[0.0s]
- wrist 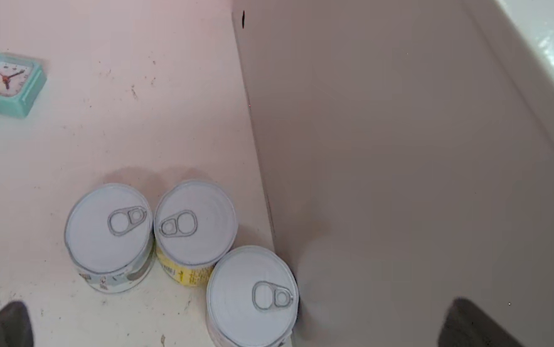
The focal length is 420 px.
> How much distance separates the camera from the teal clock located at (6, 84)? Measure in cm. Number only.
44.4
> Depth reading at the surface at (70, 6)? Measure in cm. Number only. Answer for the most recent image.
54.2
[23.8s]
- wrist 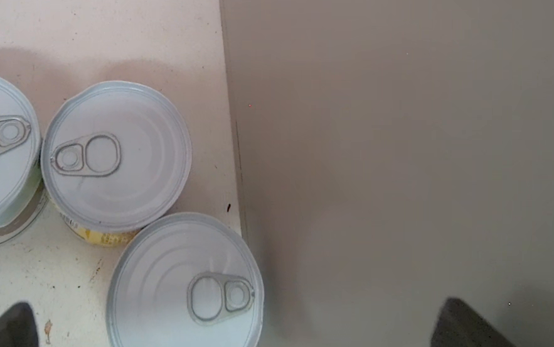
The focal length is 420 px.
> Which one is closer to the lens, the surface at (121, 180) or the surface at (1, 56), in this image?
surface at (121, 180)
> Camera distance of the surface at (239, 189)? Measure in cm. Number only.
29.2
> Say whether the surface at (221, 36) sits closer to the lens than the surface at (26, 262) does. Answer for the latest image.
No.
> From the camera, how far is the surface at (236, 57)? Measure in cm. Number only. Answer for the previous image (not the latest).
54.9
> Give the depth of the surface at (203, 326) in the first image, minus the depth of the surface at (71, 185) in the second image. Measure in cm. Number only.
20.5
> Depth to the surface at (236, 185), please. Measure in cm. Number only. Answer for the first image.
47.2
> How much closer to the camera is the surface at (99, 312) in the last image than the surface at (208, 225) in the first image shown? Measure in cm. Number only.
13.6
